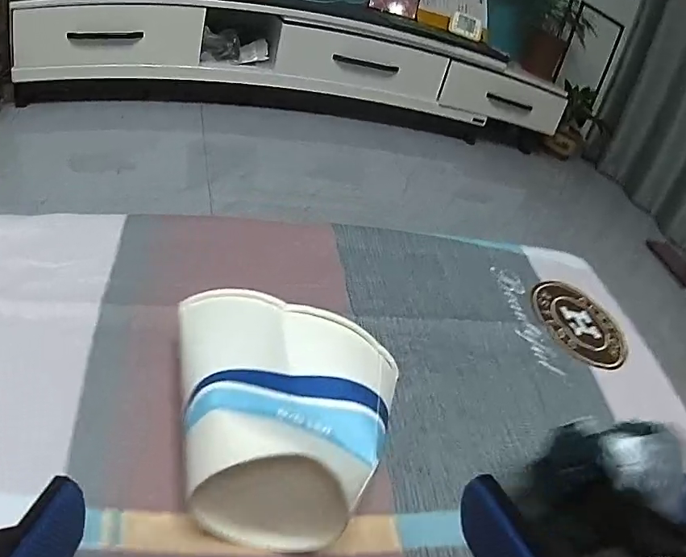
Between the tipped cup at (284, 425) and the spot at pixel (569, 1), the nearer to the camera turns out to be the tipped cup at (284, 425).
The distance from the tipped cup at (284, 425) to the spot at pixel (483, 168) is 171 cm.
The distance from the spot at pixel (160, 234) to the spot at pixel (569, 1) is 223 cm.
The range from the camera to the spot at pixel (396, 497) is 17 cm.
